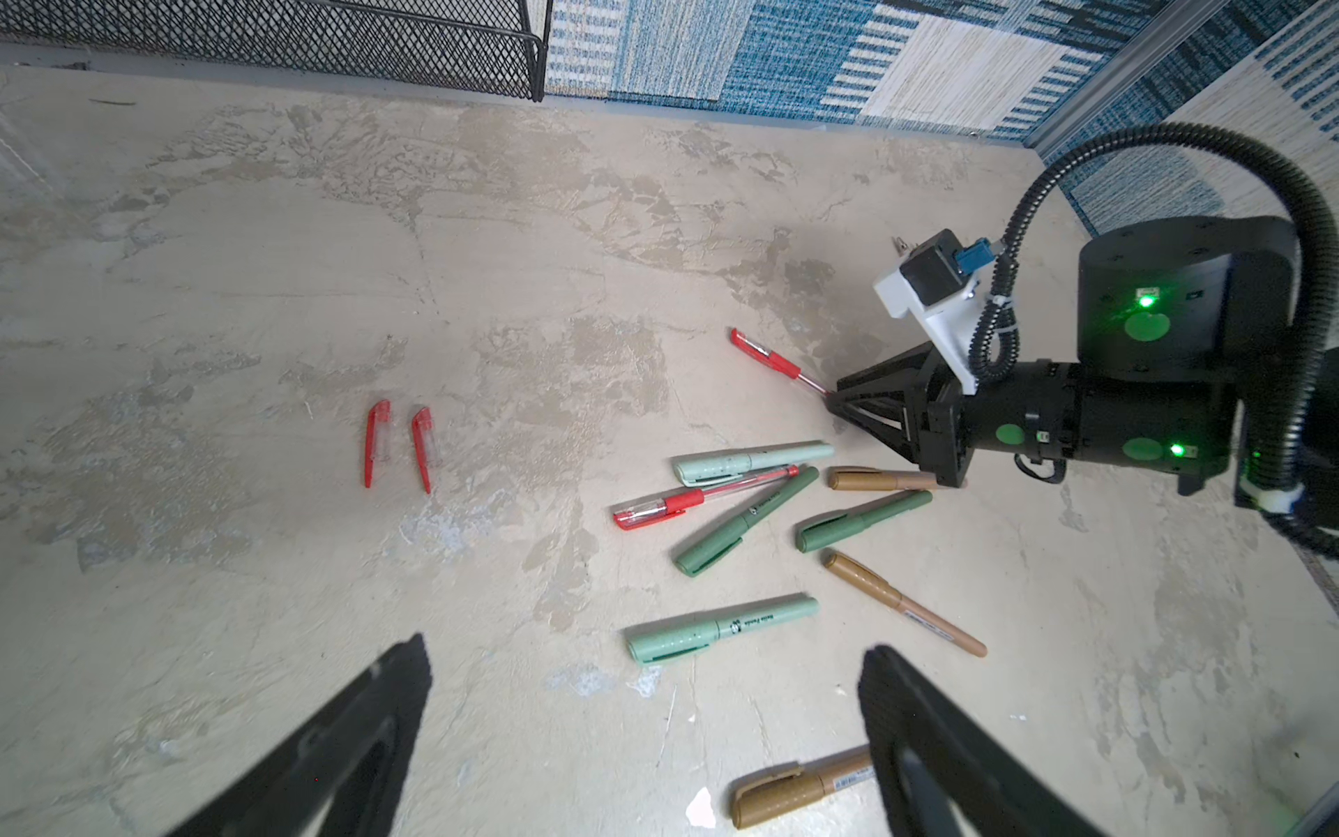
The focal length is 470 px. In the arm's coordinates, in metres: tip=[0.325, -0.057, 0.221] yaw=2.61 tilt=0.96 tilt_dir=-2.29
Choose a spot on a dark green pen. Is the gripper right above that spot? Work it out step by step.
Dark green pen: pixel (708, 550)
Where the gripper would land: (547, 664)
Gap right in the picture ~ 0.100 m
Gap up in the picture ~ 0.062 m
Picture right, in the arm's axes = (cos(yaw), sin(yaw)) = (cos(2.61), sin(2.61)) = (-0.862, 0.507)
Picture up, in the arm's axes = (-sin(yaw), cos(yaw)) = (-0.507, -0.862)
Move = gap right * picture right + gap up * picture up = 0.100 * (-0.862, 0.507) + 0.062 * (-0.507, -0.862) = (-0.118, -0.003) m
Target = tip + move = (0.325, -0.057) + (-0.118, -0.003) = (0.207, -0.060) m
Distance to move = sqrt((-0.118)**2 + (-0.003)**2) = 0.118 m
Lined up (within 0.02 m)? 0.118 >= 0.02, so no
